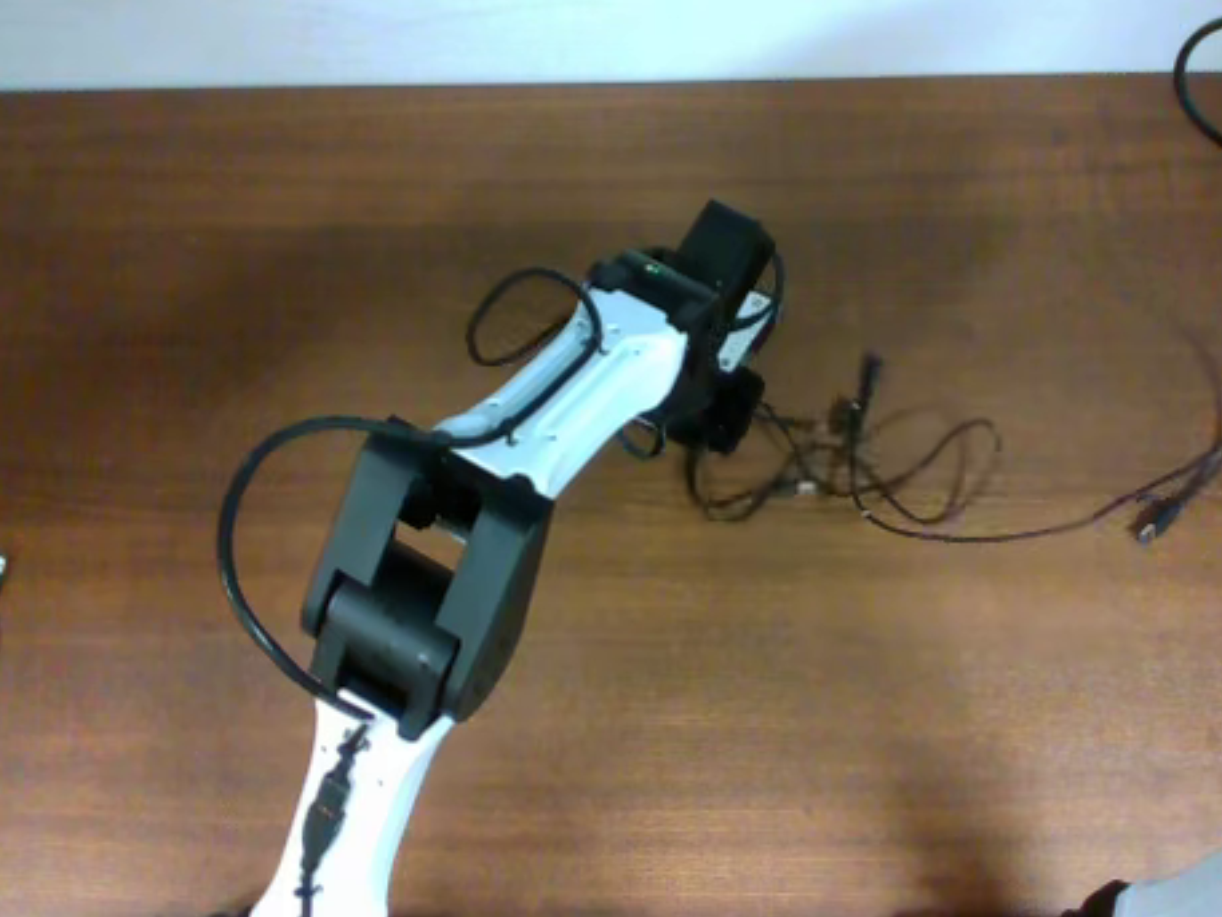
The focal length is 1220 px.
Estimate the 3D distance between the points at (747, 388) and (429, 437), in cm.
36.4
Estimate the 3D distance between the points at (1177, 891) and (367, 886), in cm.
42.6
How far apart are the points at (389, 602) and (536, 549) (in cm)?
7.6
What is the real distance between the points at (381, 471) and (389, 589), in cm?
5.7
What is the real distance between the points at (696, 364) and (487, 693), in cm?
23.8
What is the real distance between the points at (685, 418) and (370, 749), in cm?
35.1
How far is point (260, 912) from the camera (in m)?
0.669
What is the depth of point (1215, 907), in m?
0.581
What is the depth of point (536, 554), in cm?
55.4
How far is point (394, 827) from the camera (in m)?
0.655
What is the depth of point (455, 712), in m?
0.564
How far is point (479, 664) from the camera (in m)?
0.557
